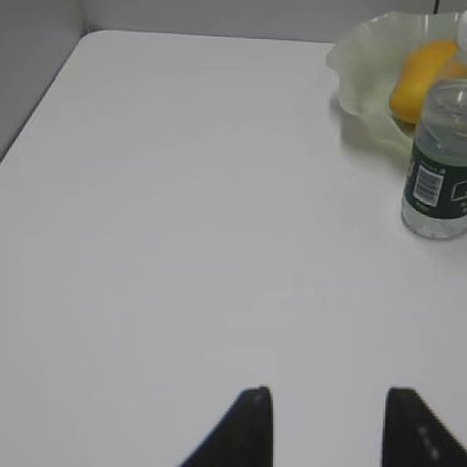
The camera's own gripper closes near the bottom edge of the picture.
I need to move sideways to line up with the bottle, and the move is 94 mm to the right.
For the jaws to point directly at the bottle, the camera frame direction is up.
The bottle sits 411 mm from the camera.
